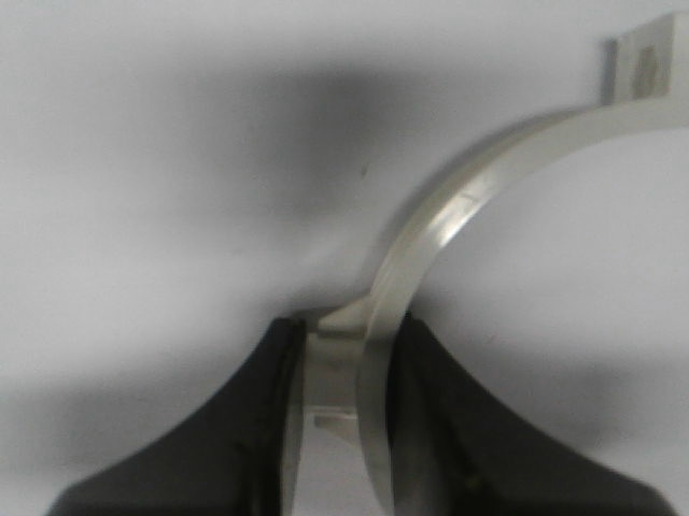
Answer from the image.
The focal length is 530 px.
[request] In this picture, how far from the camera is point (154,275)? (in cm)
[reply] 11.9 cm
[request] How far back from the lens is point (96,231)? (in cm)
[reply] 11.6 cm
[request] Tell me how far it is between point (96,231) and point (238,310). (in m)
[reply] 0.035 m
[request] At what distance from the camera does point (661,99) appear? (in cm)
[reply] 10.8 cm
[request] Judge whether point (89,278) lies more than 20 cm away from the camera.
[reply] no
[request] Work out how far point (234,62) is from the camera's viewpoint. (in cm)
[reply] 11.5 cm
